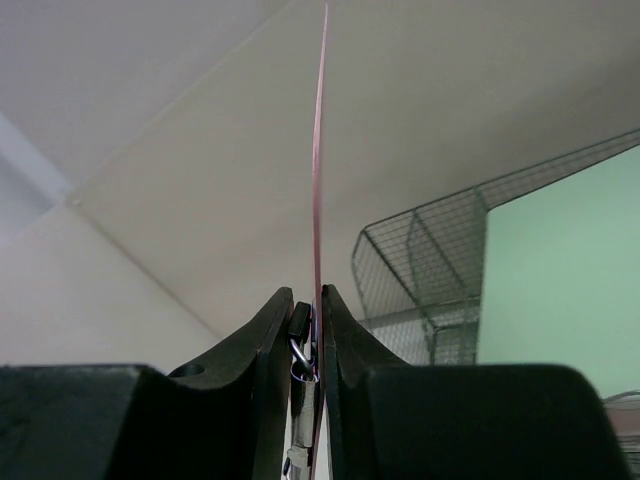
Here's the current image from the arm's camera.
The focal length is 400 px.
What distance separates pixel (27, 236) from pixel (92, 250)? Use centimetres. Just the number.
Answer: 12.6
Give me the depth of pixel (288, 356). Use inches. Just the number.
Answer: 4.7
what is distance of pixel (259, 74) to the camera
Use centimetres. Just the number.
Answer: 57.7
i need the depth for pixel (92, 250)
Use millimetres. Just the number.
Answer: 895
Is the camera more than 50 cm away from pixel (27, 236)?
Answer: yes
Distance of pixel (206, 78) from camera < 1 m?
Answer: yes
